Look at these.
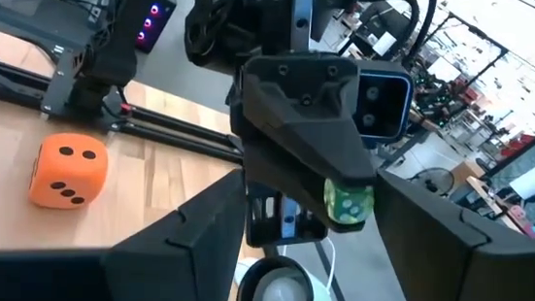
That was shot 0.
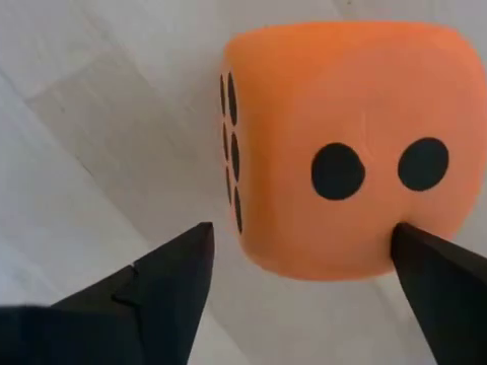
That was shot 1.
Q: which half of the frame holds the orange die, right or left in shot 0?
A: Left
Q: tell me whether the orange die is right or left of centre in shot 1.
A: Right
